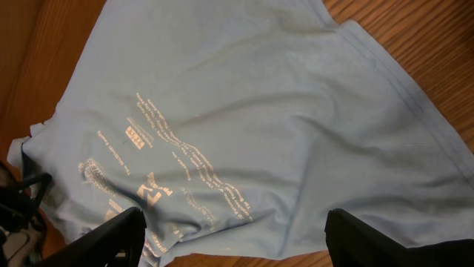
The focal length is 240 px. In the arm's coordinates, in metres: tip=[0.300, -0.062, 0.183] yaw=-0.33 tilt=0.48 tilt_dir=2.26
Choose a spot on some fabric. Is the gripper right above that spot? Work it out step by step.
Fabric: pixel (242, 121)
Where the gripper would land: (305, 135)
Error right in the image: about -0.077 m
Error up in the image: about 0.011 m
Image right, in the arm's axes = (cos(yaw), sin(yaw)) = (cos(-0.33), sin(-0.33)) = (0.946, -0.324)
Image up, in the arm's axes = (-sin(yaw), cos(yaw)) = (0.324, 0.946)
Move = error right * image right + error up * image up = -0.077 * (0.946, -0.324) + 0.011 * (0.324, 0.946) = (-0.069, 0.035) m
Goal = tip + move = (0.300, -0.062) + (-0.069, 0.035) = (0.231, -0.027) m
Length of the move = sqrt((-0.069)^2 + 0.035^2) = 0.077 m
Lined up (within 0.02 m)? 0.077 >= 0.02, so no
